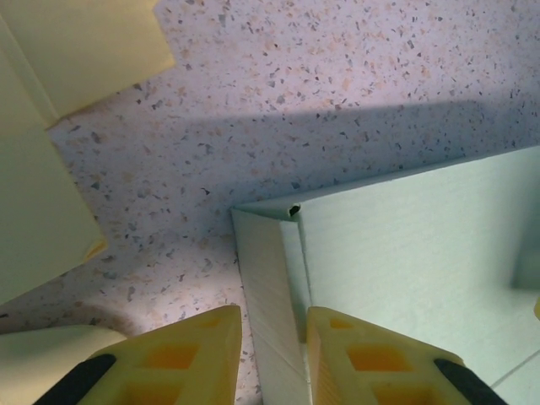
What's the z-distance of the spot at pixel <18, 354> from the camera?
approximately 3.7 inches
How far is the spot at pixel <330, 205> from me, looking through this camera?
approximately 3.8 inches
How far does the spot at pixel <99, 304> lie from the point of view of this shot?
approximately 4.2 inches
